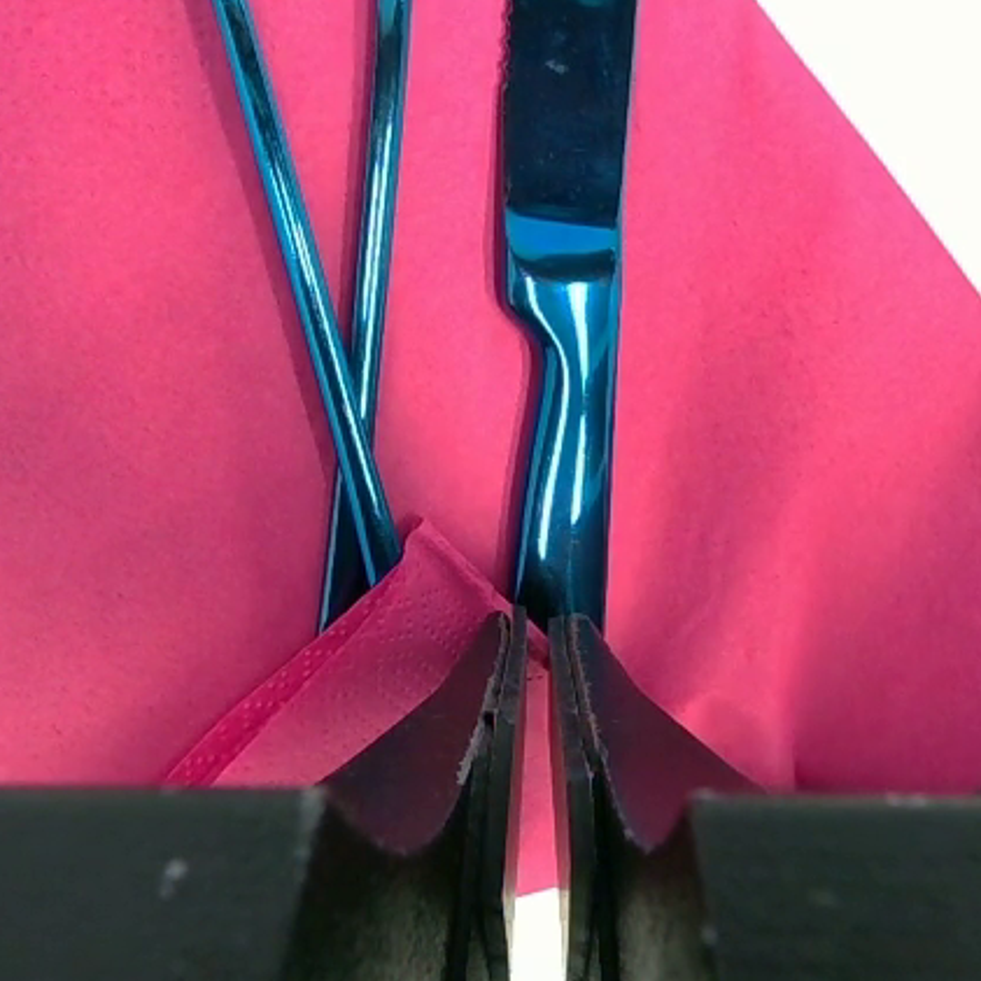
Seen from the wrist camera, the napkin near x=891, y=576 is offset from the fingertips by 7 centimeters right.
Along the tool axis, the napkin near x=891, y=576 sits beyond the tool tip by 2 centimeters.
